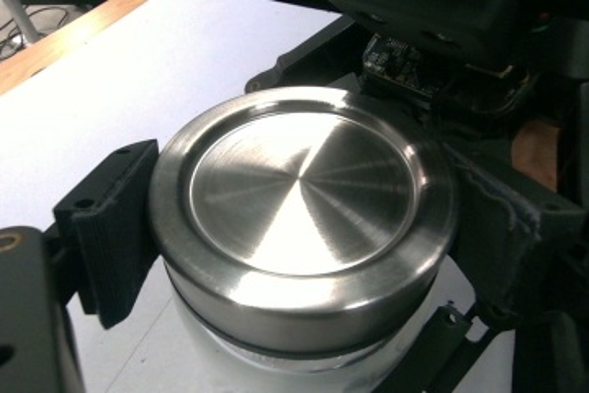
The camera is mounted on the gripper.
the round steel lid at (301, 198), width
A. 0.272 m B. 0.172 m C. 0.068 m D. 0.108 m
C.
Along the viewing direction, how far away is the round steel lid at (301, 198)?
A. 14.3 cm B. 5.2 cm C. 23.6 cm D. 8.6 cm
D.
